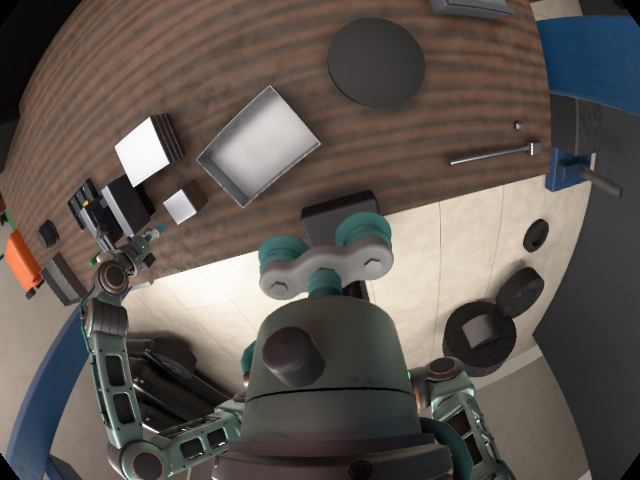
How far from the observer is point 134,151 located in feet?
1.123

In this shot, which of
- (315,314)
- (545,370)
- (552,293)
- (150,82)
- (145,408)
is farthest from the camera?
(545,370)

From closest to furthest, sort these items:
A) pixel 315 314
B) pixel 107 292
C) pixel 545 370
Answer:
pixel 315 314, pixel 107 292, pixel 545 370

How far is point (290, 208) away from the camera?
0.504 meters

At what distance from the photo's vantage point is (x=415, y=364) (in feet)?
8.797

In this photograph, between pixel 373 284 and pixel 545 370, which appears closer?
pixel 373 284

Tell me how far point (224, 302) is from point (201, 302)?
25.4 centimetres

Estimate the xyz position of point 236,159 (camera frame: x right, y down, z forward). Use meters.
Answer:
(-0.173, -0.166, 0.438)

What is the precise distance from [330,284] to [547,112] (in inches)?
29.64

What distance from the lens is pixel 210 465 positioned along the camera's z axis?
3879 millimetres

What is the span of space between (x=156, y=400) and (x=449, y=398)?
2.952 metres

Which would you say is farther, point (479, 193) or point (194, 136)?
point (479, 193)

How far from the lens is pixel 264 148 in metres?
0.428

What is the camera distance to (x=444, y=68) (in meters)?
0.331

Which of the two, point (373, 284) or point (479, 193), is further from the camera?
point (373, 284)

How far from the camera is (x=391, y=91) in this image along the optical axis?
1.089 feet

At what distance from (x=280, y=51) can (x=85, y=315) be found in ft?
1.896

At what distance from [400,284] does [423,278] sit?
207mm

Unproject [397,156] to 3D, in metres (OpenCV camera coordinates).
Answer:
(0.161, -0.173, 0.441)

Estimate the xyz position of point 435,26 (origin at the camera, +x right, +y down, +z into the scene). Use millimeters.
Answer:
(231, -428, 280)

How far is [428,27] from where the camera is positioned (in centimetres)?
28.4

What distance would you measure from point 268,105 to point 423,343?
2814mm

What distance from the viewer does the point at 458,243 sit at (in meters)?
1.603
